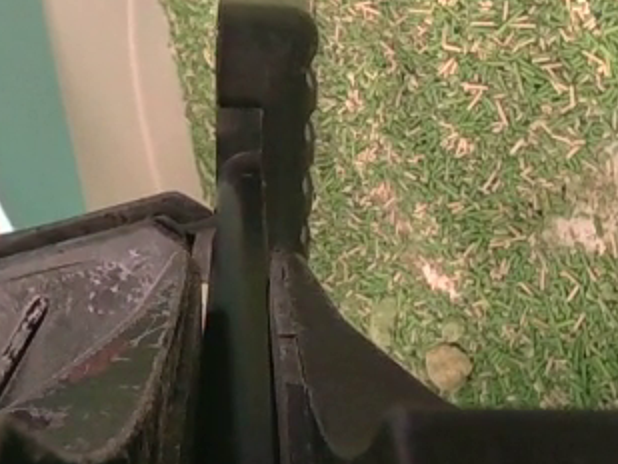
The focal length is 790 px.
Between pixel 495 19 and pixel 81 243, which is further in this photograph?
pixel 495 19

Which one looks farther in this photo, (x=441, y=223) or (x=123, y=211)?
(x=441, y=223)

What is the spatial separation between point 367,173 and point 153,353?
0.879 ft

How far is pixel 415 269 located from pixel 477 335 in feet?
0.131

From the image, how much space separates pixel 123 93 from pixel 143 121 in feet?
0.058

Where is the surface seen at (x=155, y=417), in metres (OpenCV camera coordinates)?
(-0.015, 0.018, 0.079)

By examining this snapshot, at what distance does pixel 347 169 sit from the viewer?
36.2cm

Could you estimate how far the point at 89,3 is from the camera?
0.390 metres

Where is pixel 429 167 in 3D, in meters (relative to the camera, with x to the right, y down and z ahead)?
(0.050, -0.028, 0.330)

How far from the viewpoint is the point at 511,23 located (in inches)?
11.39

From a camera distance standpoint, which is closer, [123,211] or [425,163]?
[123,211]

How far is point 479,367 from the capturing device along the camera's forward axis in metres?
0.332

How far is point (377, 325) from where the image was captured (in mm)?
360

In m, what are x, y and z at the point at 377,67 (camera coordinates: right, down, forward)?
(0.030, -0.073, 0.341)

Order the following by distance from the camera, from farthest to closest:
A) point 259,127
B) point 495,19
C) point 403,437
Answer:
1. point 495,19
2. point 259,127
3. point 403,437

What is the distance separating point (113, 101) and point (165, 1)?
65 mm

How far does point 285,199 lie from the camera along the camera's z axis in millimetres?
192

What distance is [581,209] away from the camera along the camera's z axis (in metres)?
0.293

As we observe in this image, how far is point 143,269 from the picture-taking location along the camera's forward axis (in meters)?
0.173

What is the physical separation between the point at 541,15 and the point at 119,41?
0.720 ft

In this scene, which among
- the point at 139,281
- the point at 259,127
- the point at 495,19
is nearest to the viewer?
the point at 139,281

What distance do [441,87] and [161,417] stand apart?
0.259 metres

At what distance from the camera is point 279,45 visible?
0.661 feet
